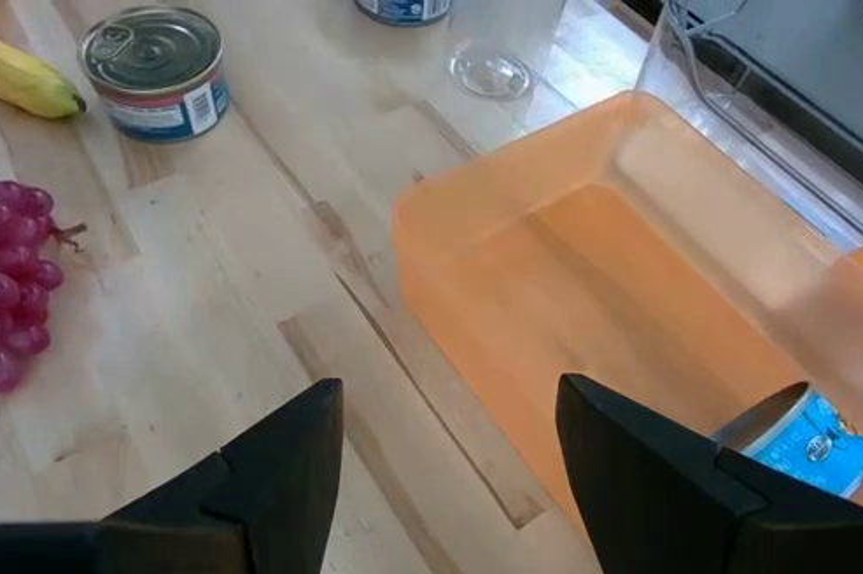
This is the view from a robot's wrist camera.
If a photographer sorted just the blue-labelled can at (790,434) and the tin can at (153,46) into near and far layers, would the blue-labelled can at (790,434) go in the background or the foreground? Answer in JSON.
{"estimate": "the foreground"}
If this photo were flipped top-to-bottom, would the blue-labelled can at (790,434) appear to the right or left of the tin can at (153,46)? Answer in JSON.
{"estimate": "right"}
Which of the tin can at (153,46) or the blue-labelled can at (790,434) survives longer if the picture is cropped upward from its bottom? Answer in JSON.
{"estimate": "the tin can"}
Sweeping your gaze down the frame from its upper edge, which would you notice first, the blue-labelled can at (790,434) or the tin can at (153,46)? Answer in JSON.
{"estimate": "the tin can"}
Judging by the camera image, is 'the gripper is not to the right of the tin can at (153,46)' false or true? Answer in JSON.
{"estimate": "false"}
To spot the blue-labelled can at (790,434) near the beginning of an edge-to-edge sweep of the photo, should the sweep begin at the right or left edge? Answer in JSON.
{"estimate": "right"}
